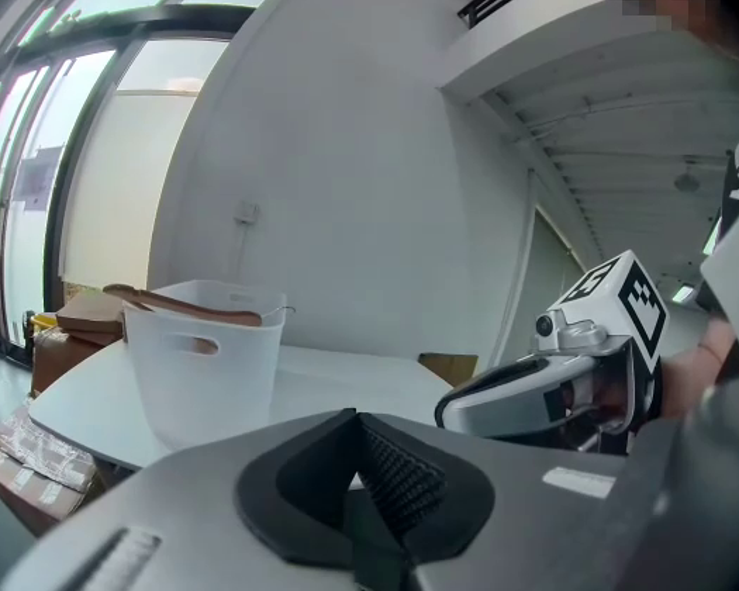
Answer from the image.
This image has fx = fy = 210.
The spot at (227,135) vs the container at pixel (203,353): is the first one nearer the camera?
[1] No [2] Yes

[1] No

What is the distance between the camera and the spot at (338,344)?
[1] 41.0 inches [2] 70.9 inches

[1] 41.0 inches

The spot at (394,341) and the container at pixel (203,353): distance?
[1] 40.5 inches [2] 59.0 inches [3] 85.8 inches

[1] 40.5 inches

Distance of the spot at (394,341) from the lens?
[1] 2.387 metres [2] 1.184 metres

[2] 1.184 metres

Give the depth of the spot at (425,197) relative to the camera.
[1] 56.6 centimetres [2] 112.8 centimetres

[2] 112.8 centimetres

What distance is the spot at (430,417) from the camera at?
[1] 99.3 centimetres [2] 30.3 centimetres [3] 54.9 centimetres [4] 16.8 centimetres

[3] 54.9 centimetres

